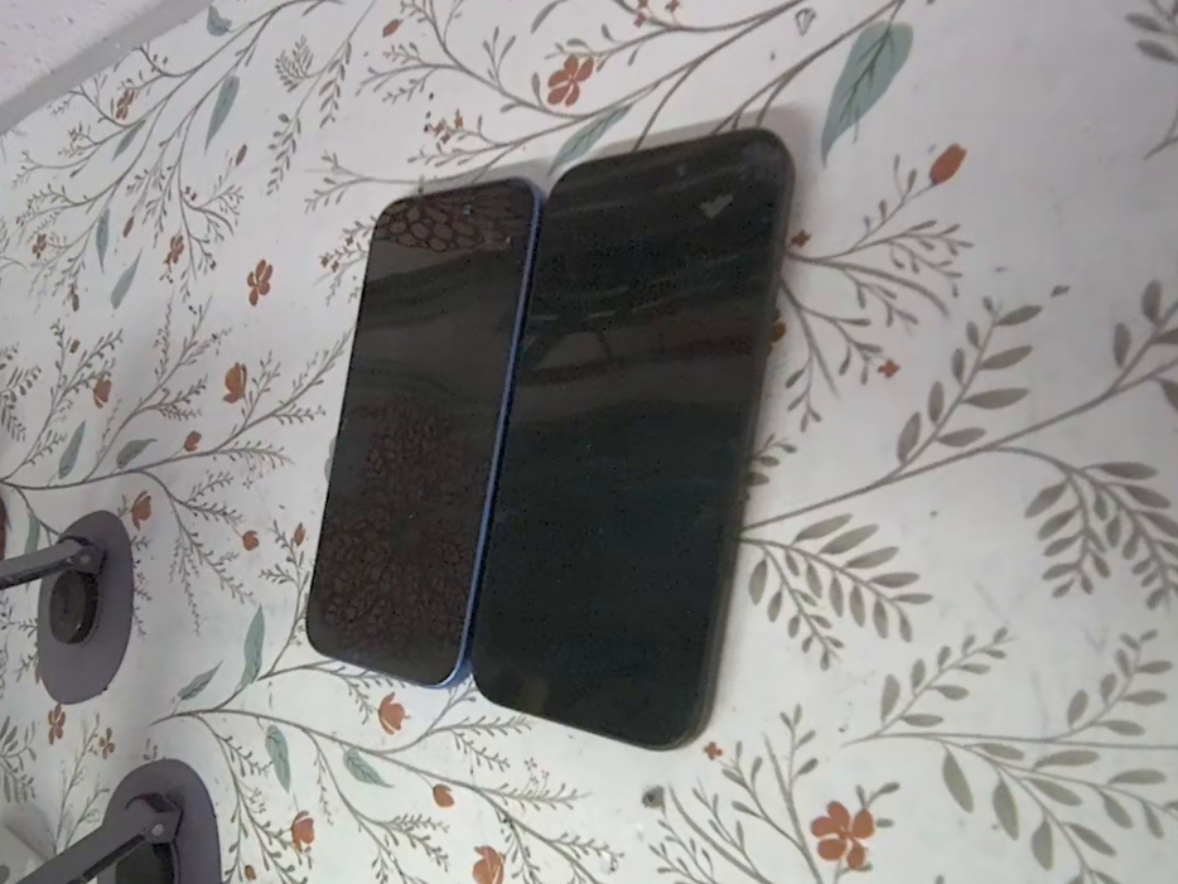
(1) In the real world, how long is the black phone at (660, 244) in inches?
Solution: 5.7
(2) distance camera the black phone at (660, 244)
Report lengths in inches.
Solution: 8.8
